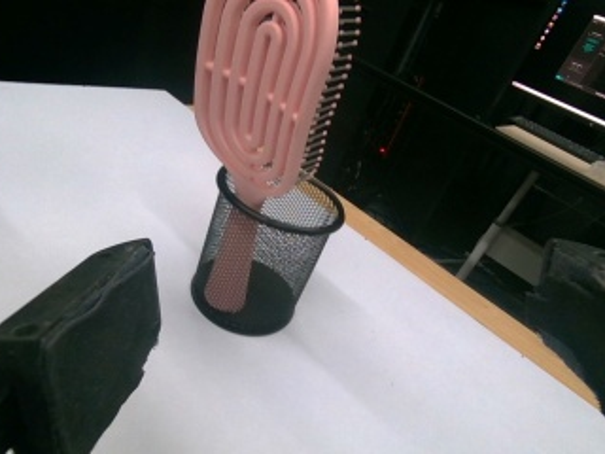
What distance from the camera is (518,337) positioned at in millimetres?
451

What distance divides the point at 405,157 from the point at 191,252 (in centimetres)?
181.9

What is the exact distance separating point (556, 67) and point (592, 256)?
160.0cm

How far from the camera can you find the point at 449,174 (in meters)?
1.643

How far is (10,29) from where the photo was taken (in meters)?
0.996

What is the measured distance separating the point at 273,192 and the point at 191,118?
412mm

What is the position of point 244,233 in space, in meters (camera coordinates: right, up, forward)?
(-0.035, -0.004, 0.254)

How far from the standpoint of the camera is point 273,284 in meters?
0.274

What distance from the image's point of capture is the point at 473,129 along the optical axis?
1.033 metres

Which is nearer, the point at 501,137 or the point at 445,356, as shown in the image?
the point at 445,356

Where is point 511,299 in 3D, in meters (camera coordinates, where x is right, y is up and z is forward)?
(0.985, -0.343, 1.905)

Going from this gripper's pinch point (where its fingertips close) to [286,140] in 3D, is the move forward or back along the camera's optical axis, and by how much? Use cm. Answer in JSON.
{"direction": "forward", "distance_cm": 8.5}

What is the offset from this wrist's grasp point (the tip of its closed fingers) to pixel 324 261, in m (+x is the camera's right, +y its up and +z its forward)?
(0.011, -0.026, 0.294)

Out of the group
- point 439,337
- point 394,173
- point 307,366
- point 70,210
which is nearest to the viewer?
point 307,366

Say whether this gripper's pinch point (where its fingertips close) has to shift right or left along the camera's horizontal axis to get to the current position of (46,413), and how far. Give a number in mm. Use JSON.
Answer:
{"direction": "left", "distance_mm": 47}

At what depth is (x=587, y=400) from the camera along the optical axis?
1.293ft

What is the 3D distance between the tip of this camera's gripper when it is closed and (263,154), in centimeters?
11.7

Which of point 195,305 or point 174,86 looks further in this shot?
point 174,86

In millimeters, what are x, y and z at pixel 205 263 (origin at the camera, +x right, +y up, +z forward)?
(-68, -26, 289)

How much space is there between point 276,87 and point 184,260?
191mm

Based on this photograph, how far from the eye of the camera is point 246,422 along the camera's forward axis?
23.7cm

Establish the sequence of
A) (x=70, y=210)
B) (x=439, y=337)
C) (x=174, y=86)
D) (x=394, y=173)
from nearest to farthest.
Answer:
(x=70, y=210) → (x=439, y=337) → (x=174, y=86) → (x=394, y=173)

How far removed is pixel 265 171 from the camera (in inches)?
8.69

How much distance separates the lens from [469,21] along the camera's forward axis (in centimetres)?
171.1

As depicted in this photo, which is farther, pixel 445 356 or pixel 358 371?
pixel 445 356

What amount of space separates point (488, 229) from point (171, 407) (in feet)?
5.194

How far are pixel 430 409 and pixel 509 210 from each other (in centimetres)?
142.0
